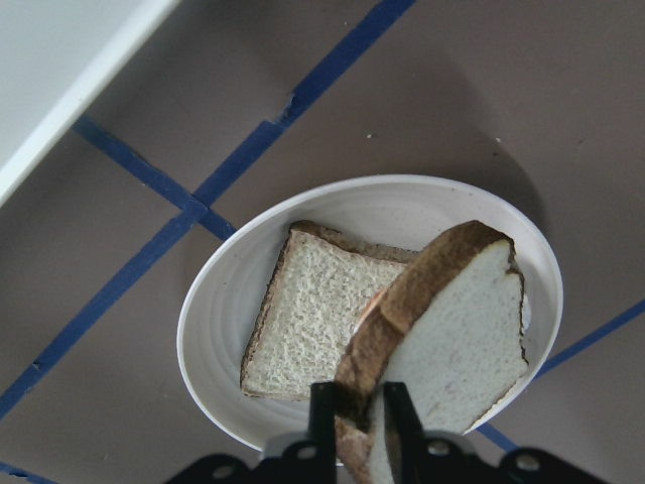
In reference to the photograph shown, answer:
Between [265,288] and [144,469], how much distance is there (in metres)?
0.183

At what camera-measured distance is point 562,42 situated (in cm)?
19.5

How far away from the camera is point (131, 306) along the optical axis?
0.813ft

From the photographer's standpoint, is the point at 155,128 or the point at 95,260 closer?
the point at 155,128

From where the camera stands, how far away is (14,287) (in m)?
0.235

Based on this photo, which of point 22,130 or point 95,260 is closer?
point 22,130

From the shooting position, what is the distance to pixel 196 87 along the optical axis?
191mm

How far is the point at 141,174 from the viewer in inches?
8.23

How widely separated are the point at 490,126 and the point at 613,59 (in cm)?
5.8

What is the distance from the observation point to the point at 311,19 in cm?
18.2

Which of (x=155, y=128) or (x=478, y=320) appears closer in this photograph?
(x=478, y=320)

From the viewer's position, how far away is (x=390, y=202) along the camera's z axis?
21.3cm

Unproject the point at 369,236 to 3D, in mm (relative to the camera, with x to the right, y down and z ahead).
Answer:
(22, -3, 231)

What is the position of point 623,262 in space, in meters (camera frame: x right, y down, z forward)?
(0.168, 0.012, 0.264)

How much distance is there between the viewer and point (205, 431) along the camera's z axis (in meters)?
0.308

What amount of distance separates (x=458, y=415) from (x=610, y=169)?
141mm

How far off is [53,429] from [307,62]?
0.272m

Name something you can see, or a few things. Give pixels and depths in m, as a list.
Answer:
- plate (217, 333): 0.242 m
- bread (453, 333): 0.168 m
